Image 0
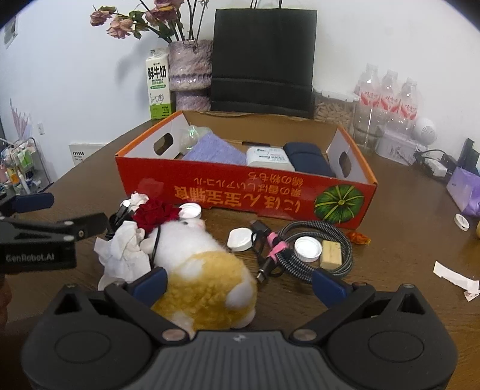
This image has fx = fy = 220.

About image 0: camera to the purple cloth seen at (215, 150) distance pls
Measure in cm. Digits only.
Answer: 35.2
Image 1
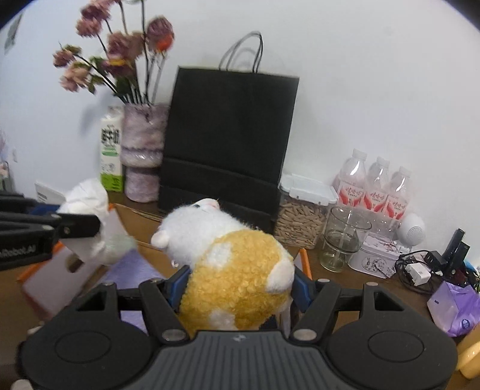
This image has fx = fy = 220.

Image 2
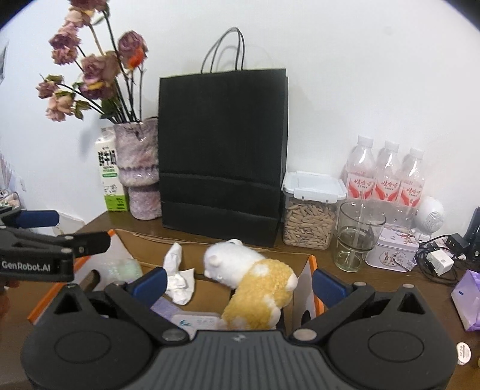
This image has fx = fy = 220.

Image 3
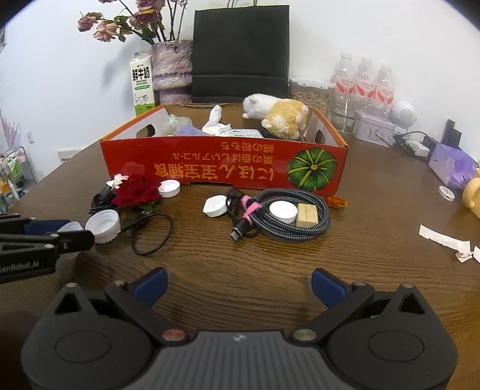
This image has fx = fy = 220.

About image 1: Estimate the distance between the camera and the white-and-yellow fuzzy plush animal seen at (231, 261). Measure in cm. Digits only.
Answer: 11.6
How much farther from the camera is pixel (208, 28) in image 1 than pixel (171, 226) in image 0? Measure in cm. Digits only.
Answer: 20.5
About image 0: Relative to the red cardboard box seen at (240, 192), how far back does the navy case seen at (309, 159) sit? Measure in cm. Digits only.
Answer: 7.9
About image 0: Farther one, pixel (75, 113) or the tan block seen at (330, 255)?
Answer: pixel (75, 113)
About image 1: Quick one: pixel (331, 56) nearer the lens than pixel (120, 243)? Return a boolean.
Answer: false
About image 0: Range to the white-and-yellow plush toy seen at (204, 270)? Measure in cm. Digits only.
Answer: 14.9
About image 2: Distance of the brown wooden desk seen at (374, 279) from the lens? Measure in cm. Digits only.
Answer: 34.6
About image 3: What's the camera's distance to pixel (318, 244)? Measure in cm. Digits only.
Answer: 21.1
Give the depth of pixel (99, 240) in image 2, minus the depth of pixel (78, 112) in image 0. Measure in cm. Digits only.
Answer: -66.3
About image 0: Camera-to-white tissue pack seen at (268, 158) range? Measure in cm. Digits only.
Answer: 30.5
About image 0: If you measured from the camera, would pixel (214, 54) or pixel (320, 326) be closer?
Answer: pixel (320, 326)
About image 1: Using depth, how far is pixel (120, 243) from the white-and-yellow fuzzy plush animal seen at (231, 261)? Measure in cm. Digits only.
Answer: 24.2
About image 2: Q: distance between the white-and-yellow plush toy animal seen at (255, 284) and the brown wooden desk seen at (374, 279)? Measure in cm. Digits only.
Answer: 26.1
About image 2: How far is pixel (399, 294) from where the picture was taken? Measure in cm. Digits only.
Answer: 7.0
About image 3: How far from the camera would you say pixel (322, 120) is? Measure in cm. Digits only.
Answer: 34.2
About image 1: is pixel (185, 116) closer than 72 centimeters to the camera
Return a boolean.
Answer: true
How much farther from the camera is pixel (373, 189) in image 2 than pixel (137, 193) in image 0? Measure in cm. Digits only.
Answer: 11.2
